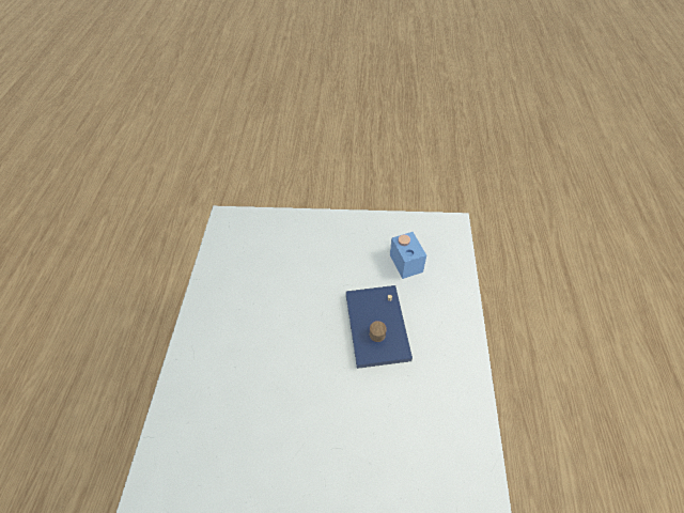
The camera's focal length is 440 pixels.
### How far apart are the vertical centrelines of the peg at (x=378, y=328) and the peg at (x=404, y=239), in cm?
24cm

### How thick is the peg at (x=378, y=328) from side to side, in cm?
4cm

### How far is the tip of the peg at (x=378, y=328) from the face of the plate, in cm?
3cm

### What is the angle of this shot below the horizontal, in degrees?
54 degrees

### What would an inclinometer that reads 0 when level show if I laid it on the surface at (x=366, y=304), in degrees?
0 degrees

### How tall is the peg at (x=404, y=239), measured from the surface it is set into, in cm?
1cm

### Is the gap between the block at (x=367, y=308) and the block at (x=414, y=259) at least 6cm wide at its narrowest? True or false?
false

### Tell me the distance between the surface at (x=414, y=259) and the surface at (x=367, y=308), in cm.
16cm

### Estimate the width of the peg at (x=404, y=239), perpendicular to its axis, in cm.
3cm

